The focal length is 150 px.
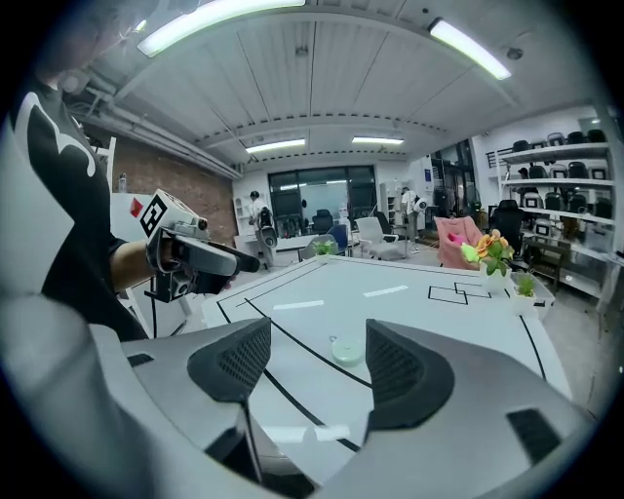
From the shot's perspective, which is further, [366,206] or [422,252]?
[366,206]

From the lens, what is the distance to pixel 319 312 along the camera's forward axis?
323mm

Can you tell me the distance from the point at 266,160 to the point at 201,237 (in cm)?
488.7

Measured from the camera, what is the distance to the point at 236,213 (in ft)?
13.641

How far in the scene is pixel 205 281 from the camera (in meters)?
0.212

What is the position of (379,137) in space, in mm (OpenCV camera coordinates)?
(1414, -2362, 2558)

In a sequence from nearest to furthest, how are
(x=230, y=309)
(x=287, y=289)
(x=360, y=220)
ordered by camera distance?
(x=230, y=309) → (x=287, y=289) → (x=360, y=220)

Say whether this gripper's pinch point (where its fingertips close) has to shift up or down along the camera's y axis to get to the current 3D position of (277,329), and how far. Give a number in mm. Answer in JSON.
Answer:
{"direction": "down", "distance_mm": 116}

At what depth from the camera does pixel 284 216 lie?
464.0 centimetres

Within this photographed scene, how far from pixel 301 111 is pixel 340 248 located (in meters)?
2.546

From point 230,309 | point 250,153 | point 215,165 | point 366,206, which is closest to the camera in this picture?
point 230,309

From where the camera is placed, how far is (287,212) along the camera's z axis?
15.144ft

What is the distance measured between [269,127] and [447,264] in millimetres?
3606

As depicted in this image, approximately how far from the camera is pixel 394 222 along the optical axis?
14.063 feet

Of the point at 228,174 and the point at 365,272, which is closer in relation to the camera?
the point at 365,272

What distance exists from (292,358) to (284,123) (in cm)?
326.9

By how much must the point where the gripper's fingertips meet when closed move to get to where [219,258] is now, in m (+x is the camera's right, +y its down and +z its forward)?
(-0.110, -0.039, 0.058)

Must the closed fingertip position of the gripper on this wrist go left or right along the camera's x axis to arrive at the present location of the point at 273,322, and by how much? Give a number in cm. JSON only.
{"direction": "left", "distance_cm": 8.2}

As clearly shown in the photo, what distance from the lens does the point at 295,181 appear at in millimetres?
4407

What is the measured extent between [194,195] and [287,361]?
141.46 inches

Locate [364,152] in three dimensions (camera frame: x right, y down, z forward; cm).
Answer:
(163.7, -310.6, 414.8)

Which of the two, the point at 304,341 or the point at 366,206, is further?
the point at 366,206

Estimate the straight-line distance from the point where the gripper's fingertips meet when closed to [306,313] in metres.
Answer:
0.239

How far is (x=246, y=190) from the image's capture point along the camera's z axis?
4226 mm

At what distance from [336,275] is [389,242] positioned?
2.503 metres

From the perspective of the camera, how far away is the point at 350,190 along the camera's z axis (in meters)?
4.520

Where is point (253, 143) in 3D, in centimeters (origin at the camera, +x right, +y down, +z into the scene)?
(-142.0, -248.0, 292.1)
